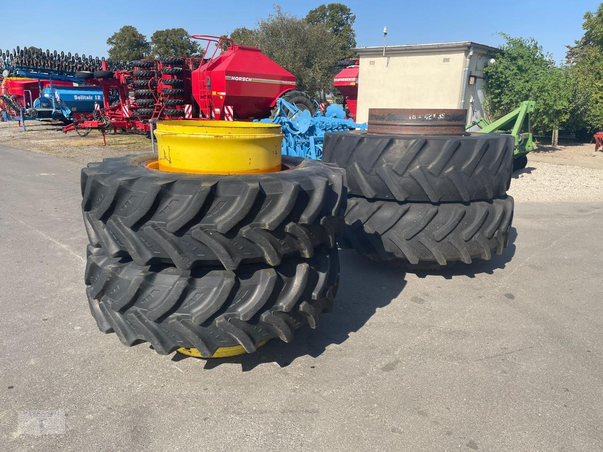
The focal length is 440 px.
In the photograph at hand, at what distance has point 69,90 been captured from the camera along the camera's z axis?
18.0m

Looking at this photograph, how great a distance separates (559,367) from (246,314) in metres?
1.92

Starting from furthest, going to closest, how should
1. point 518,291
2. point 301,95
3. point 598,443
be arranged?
point 301,95 > point 518,291 > point 598,443

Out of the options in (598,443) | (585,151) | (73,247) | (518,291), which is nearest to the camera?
(598,443)

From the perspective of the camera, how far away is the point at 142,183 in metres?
2.21

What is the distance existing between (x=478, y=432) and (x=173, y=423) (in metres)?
1.48

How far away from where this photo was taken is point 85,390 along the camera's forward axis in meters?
2.35

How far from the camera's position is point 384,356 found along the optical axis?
2.73 meters

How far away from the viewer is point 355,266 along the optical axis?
14.0 ft

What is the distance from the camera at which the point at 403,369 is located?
2594 mm

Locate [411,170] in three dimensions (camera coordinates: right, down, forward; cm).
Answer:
(95, -47, 373)

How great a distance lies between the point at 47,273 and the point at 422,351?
3.29 metres

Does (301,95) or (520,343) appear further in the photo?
(301,95)

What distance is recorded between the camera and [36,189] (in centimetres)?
759

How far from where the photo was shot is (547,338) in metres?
2.97

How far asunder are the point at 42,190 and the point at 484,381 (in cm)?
757

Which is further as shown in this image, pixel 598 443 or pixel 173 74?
pixel 173 74

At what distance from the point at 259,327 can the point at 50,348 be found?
1.44 meters

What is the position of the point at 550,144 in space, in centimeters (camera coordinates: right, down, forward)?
(969, -318, 1694)

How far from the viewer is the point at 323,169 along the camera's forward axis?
2.76 metres

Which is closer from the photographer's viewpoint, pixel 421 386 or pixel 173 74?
pixel 421 386

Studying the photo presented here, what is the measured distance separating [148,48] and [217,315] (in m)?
51.1

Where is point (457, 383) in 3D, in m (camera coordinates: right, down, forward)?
(0.88, 0.89, 2.46)
